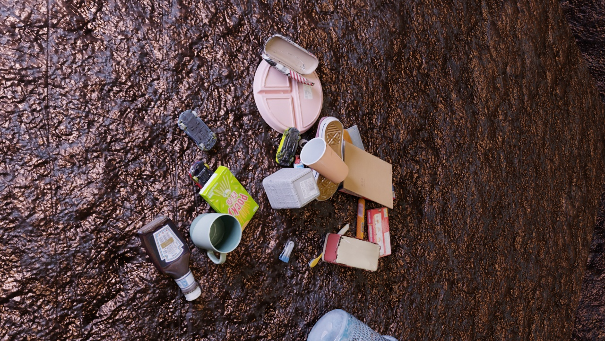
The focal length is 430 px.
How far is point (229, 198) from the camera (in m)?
1.013
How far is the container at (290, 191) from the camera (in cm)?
110.9
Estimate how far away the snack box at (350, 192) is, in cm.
131.3
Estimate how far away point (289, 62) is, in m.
1.079
